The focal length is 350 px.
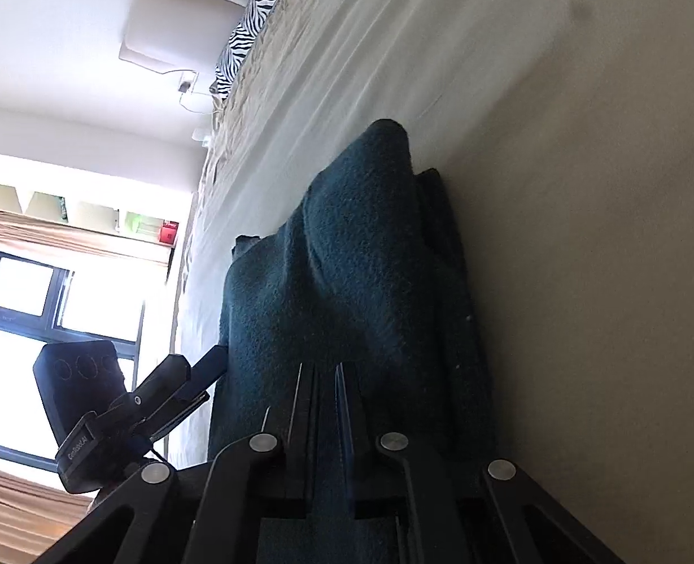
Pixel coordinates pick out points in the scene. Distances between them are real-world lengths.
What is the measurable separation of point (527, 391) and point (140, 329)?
2.820 m

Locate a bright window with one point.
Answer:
(23, 344)

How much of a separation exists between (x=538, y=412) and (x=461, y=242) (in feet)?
0.359

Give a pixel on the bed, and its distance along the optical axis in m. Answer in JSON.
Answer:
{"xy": [616, 202], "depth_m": 0.128}

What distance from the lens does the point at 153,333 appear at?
2.352 meters

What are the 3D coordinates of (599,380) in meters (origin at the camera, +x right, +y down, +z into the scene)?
(0.116, 0.044, 0.124)

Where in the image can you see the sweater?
(334, 270)

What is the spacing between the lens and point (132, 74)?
147.7cm

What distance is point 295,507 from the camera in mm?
70

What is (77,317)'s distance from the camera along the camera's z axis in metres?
2.099

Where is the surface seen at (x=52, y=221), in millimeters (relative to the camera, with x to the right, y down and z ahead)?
(-2284, -475, 1967)

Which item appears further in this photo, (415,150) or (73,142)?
(73,142)

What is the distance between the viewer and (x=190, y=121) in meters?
1.900

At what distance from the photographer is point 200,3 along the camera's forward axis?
108.0cm

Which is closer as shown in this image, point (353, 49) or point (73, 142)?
point (353, 49)

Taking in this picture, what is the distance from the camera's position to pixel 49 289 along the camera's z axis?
6.576 ft

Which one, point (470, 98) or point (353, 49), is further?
point (353, 49)

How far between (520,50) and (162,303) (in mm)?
2694

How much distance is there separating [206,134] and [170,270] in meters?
1.050

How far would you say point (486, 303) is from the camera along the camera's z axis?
18.4 cm
